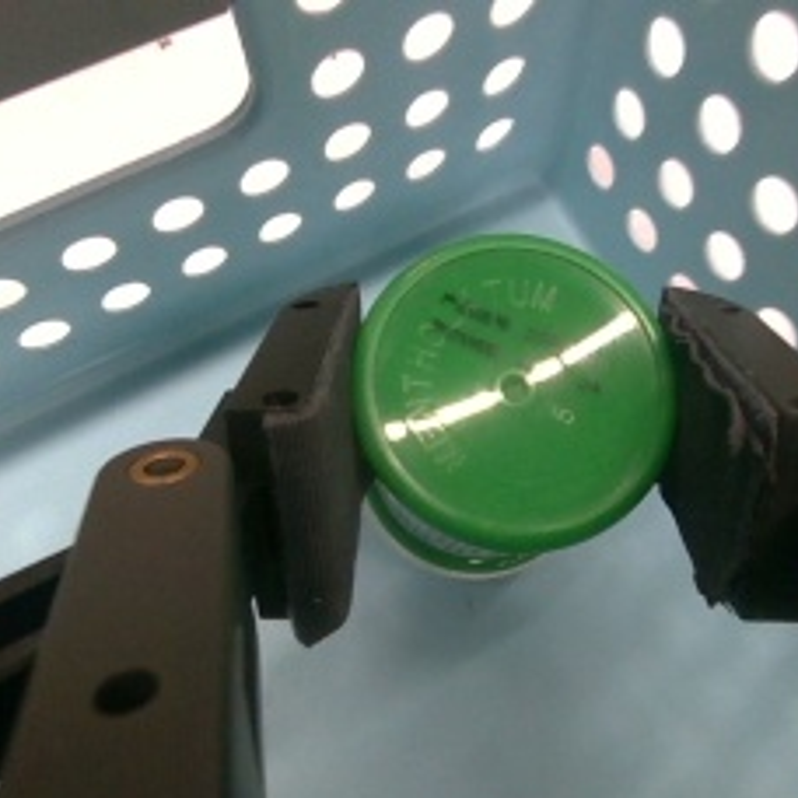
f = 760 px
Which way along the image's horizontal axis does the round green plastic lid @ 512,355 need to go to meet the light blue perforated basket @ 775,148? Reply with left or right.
right
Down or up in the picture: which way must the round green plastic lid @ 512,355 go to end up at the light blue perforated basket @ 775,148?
up
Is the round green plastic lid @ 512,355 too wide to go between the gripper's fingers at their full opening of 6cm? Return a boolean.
false
